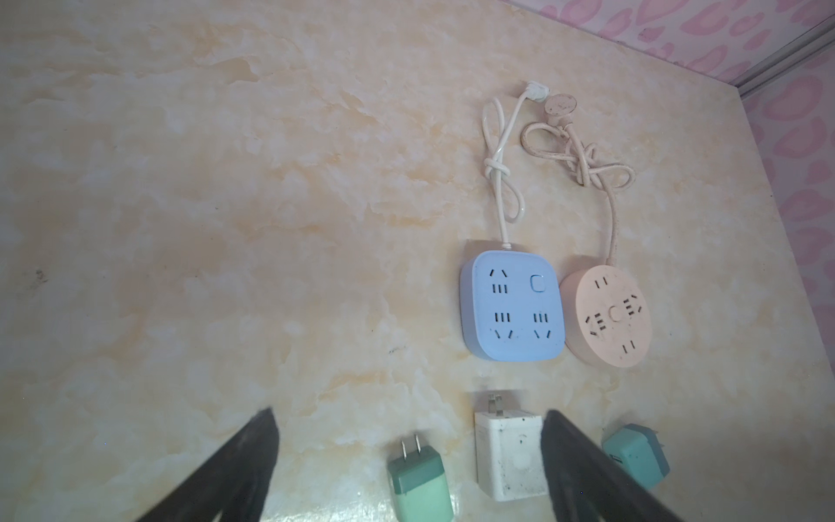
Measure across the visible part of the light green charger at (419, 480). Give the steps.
True size ≈ 4.1 cm
Opposite edges: (392, 486), (445, 475)
Size in the image = √((445 - 392)² + (486 - 475)²) = 54 px
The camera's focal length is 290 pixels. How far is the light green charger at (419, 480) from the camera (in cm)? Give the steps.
Distance from the camera = focal length × true size / size in the image = 290 × 4.1 / 54 = 22.0 cm
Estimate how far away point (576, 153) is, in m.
0.389
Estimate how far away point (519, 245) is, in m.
0.334
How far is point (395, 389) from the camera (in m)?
0.258
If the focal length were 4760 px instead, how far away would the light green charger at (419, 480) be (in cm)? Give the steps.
Distance from the camera = focal length × true size / size in the image = 4760 × 4.1 / 54 = 361.4 cm
